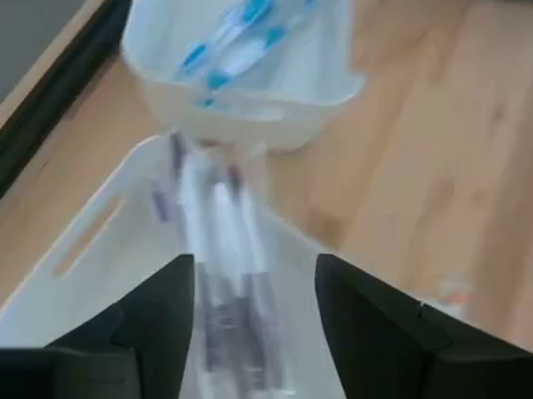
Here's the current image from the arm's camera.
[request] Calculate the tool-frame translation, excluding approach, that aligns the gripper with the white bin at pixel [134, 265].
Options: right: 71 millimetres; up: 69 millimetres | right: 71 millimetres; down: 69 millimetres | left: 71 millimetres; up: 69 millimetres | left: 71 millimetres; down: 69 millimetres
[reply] left: 71 millimetres; down: 69 millimetres
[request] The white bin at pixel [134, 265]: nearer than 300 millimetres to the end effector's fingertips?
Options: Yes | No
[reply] Yes
